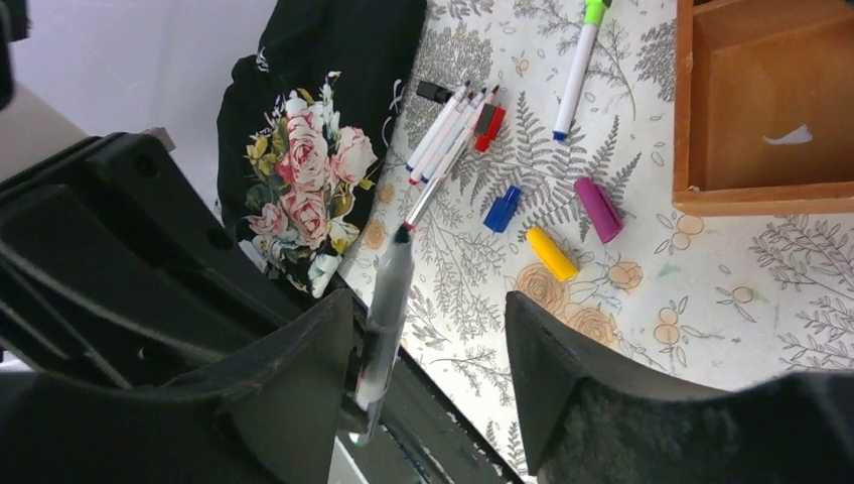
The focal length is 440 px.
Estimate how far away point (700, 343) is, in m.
0.228
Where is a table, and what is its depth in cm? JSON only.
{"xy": [705, 303], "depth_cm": 22.7}
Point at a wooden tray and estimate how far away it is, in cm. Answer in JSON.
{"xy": [765, 197], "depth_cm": 17.3}
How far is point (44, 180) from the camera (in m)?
0.126
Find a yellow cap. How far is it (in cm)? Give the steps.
Position in the image: (551, 252)
Edges: (528, 230), (571, 279)
Span in pixels = √((571 − 528)² + (279 − 230)²) = 65 px
Physical span ≈ 4.2 cm
Distance from the camera = focal length × physical span ÷ span in pixels = 440 × 4.2 ÷ 65 = 28.4 cm
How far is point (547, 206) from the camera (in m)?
0.290
